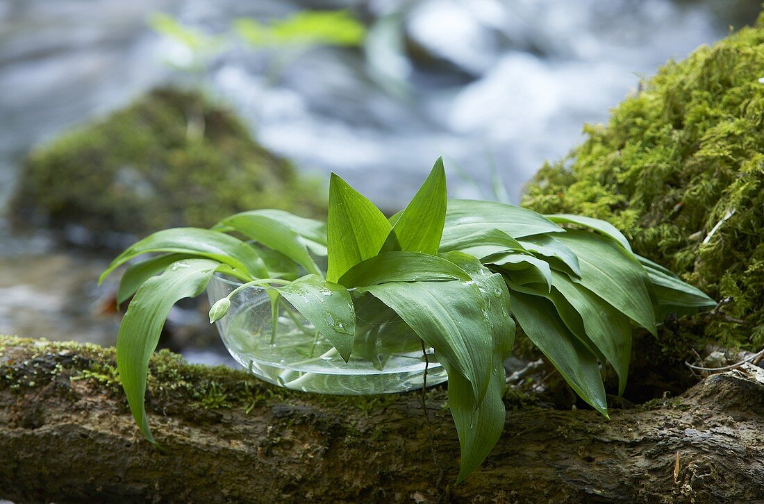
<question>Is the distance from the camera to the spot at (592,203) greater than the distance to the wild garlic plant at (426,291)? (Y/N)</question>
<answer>Y</answer>
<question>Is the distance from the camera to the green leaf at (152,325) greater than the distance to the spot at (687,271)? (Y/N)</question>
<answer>N</answer>
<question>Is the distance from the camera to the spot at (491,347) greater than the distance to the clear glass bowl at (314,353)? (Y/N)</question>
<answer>N</answer>
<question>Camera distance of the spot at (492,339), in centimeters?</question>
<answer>56.4 cm</answer>
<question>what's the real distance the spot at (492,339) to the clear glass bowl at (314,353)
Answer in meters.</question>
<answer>0.144 m</answer>
